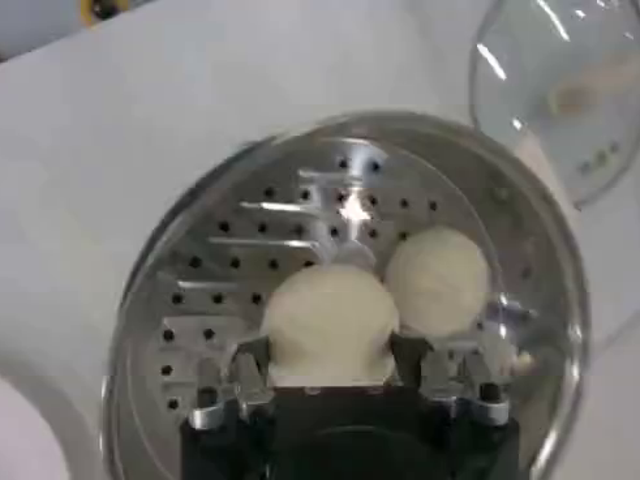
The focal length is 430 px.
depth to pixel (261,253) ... 270 mm
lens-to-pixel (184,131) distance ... 393 mm
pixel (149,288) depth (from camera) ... 245 mm
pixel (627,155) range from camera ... 576 mm
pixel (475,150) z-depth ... 237 mm
